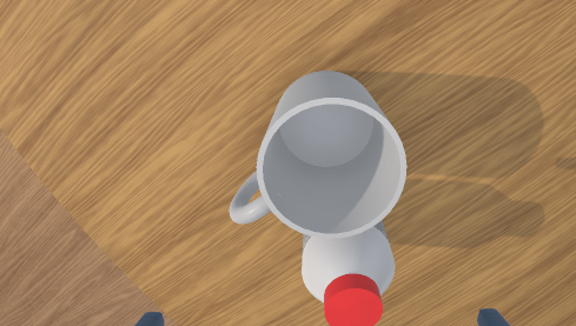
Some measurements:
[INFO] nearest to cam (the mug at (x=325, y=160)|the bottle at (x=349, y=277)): The bottle
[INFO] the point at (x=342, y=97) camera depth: 19.2 cm
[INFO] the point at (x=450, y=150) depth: 30.0 cm
